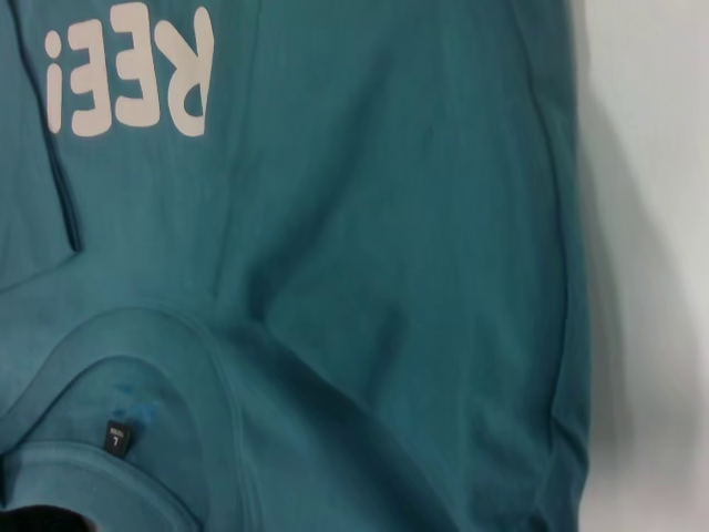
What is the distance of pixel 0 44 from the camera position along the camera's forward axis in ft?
1.09
